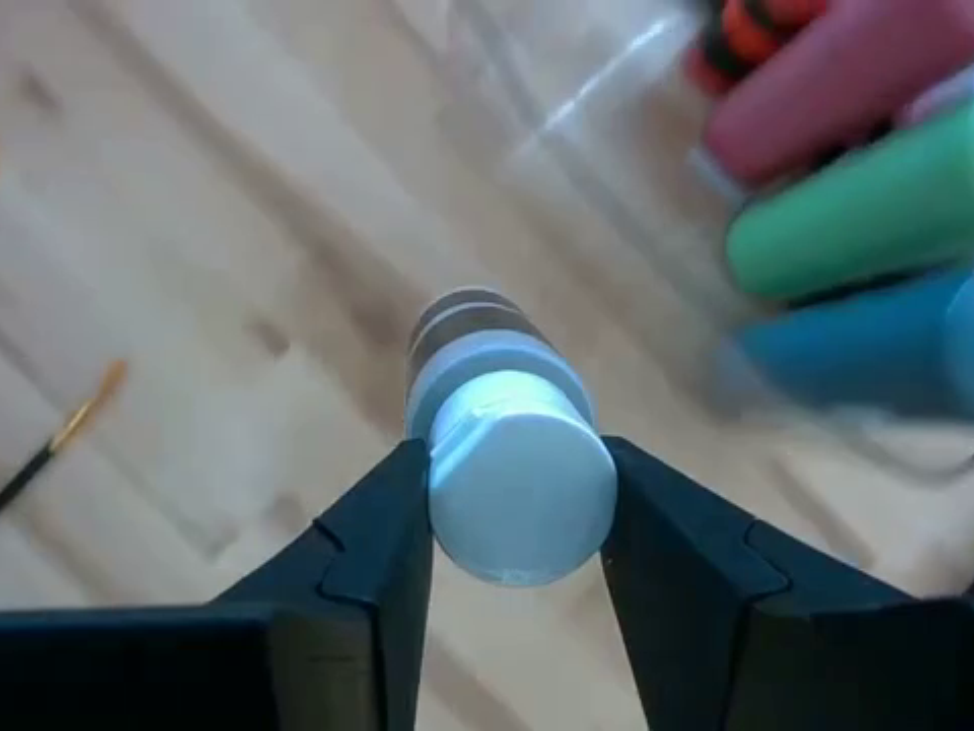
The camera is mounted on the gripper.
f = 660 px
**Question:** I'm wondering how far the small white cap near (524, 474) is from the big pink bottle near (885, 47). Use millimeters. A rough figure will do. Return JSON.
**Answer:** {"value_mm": 223}

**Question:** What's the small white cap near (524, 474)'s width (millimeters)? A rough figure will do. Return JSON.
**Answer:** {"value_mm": 26}

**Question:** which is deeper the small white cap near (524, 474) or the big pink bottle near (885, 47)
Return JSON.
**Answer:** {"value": "big pink bottle"}

